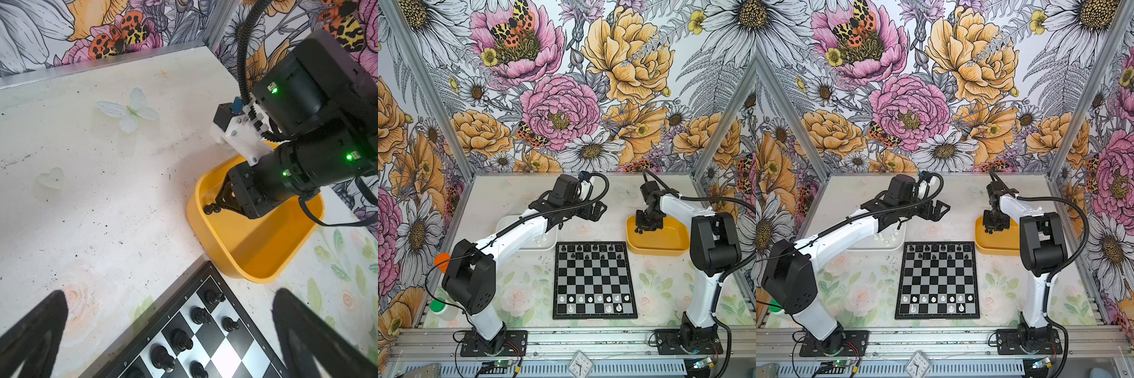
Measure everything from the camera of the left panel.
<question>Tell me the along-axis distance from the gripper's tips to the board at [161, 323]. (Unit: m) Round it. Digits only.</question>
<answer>0.10</answer>
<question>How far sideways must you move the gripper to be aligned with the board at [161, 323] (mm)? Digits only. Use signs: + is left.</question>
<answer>11</answer>
